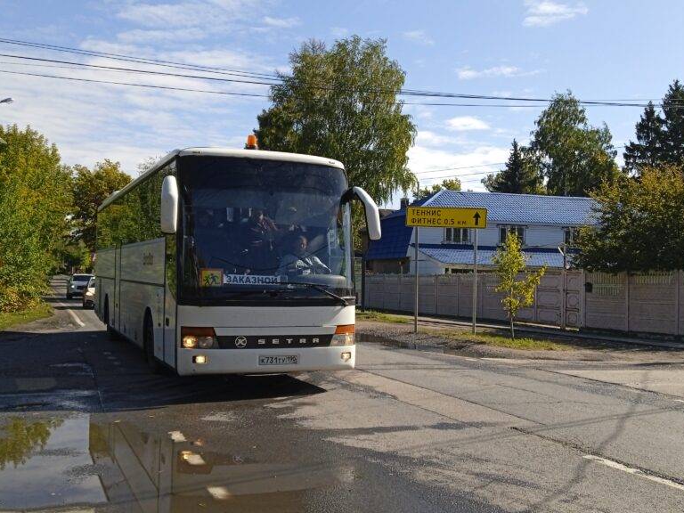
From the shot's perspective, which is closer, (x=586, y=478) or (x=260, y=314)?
(x=586, y=478)

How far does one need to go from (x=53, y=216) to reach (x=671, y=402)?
99.7ft

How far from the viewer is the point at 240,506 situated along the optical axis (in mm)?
5541

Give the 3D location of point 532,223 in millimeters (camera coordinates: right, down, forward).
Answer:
(12910, -2270, 53464)

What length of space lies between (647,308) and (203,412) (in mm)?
16937

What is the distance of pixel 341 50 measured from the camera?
4332cm

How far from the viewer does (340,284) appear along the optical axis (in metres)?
10.2

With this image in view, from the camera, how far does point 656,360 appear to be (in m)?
16.7

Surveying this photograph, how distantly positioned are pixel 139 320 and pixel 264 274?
4.20 m

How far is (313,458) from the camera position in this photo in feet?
22.9

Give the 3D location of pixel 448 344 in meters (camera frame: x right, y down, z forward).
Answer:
(2.63, 2.17, 19.40)

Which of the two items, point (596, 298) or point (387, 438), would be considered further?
point (596, 298)

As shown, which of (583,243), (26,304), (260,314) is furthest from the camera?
(26,304)

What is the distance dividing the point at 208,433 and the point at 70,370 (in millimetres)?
5945

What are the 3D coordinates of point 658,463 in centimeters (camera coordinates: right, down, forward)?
(281, 184, 702)

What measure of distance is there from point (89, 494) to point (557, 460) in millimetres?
4035

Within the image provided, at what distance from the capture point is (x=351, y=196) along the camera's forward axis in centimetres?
1038

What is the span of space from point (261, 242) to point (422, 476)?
4242mm

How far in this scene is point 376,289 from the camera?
41859 millimetres

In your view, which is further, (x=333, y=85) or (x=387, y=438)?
(x=333, y=85)

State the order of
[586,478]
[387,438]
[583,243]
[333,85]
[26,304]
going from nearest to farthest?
[586,478] → [387,438] → [583,243] → [26,304] → [333,85]

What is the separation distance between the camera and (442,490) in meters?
6.02

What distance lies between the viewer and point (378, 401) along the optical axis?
10.0 metres
